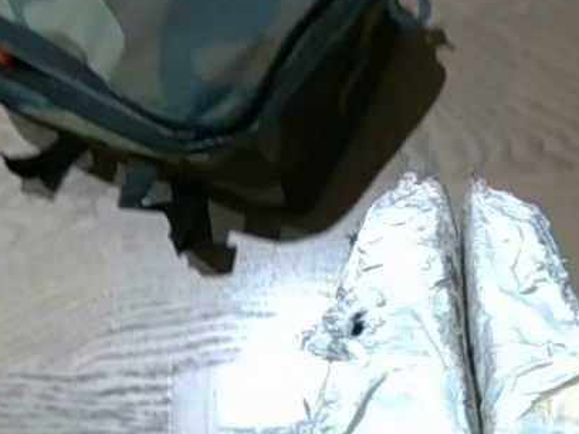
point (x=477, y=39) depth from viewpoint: 72.8 cm
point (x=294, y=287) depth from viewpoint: 69.2 cm
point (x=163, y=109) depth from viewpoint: 56.9 cm
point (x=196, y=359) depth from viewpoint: 68.7 cm
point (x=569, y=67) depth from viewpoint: 70.8 cm
